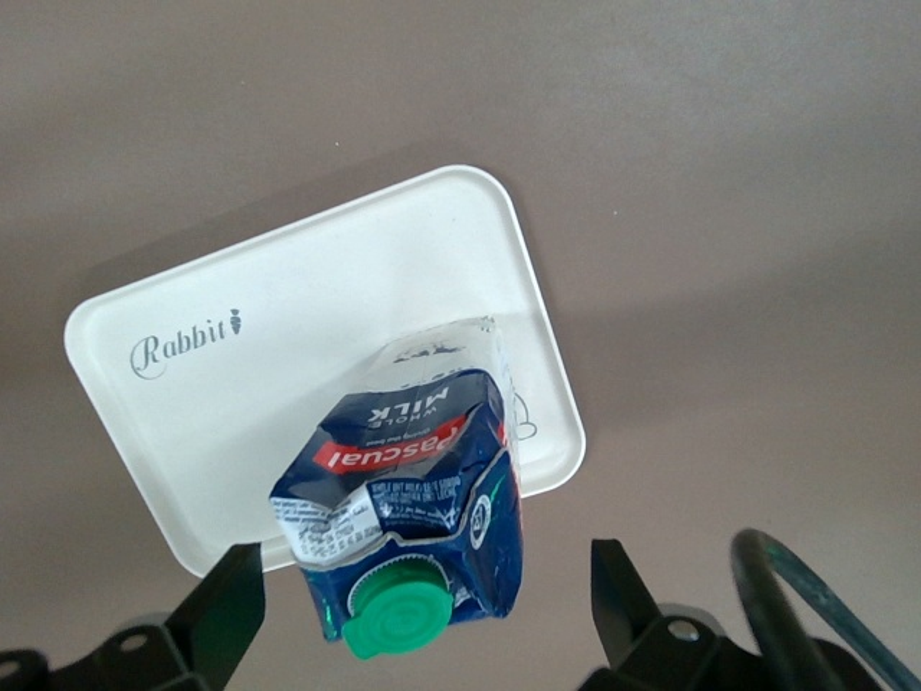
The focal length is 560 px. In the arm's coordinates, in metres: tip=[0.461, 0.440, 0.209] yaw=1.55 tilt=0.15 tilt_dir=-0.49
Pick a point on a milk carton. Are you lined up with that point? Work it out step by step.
Milk carton: at (409, 488)
Where the gripper would land: (427, 550)
Gap right in the picture ~ -0.002 m
Gap up in the picture ~ 0.024 m
Picture right, in the arm's axes = (cos(yaw), sin(yaw)) = (cos(1.55), sin(1.55)) = (0.021, 1.000)
Picture up, in the arm's axes = (-sin(yaw), cos(yaw)) = (-1.000, 0.021)
Move = gap right * picture right + gap up * picture up = -0.002 * (0.021, 1.000) + 0.024 * (-1.000, 0.021) = (-0.024, -0.001) m
Goal = tip + move = (0.461, 0.440) + (-0.024, -0.001) = (0.437, 0.439) m
Length of the move = sqrt((-0.024)**2 + (-0.001)**2) = 0.024 m
Lined up (within 0.02 m)? 0.024 >= 0.02, so no
